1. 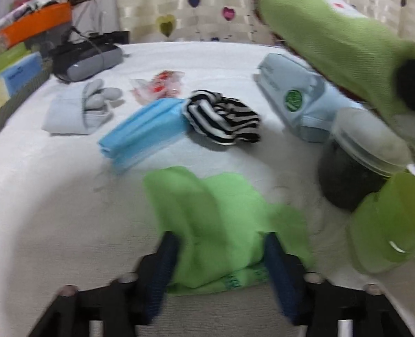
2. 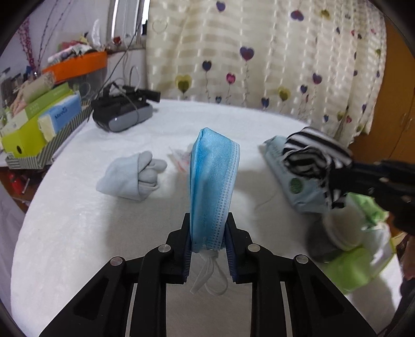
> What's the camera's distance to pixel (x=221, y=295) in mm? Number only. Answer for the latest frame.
126
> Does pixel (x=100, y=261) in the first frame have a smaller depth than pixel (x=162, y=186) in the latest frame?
Yes.
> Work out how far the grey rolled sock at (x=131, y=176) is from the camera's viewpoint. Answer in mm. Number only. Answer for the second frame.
175
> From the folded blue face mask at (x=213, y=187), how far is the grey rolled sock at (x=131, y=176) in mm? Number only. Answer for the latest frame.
119
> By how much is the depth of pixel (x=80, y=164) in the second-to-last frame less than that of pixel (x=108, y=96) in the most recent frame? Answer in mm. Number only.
94
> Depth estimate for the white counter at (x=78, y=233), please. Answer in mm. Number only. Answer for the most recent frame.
141
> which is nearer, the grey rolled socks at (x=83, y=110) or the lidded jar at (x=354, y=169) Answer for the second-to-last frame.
lidded jar
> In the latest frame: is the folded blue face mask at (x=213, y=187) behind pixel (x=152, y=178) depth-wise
No.
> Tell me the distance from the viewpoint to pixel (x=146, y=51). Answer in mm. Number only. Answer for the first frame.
413
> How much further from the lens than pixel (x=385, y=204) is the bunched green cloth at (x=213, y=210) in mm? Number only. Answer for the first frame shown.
45
